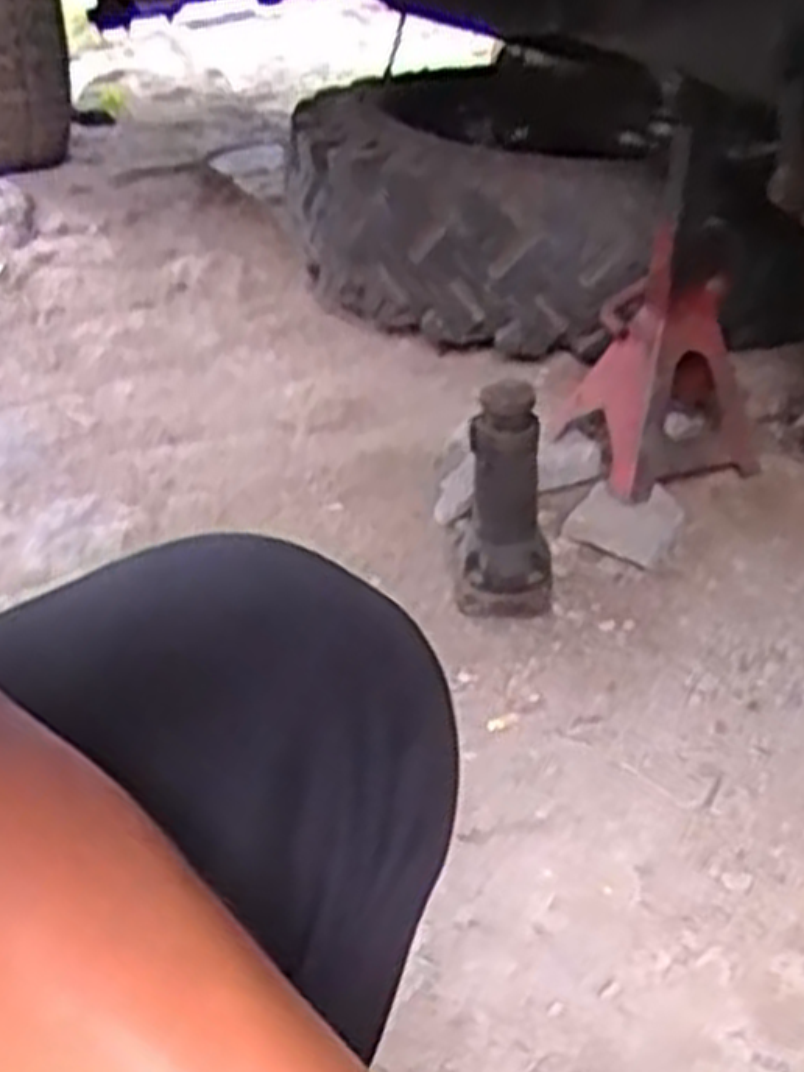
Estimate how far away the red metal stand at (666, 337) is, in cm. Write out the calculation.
Endpoints: (675, 125), (744, 474)
Physical size ≈ 34.2 cm
Size in pixels = √((744 - 675)² + (474 - 125)²) = 356 px
Focal length ≈ 1250 px
Depth = focal length · physical size / size in pixels = 1250 · 34.2 / 356 = 120.1 cm
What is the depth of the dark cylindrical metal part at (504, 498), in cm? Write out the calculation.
Endpoints: (505, 379), (504, 617)
Physical size ≈ 20.4 cm
Size in pixels = √((505 - 504)² + (617 - 379)²) = 238 px
Depth = focal length · physical size / size in pixels = 1250 · 20.4 / 238 = 107.1 cm
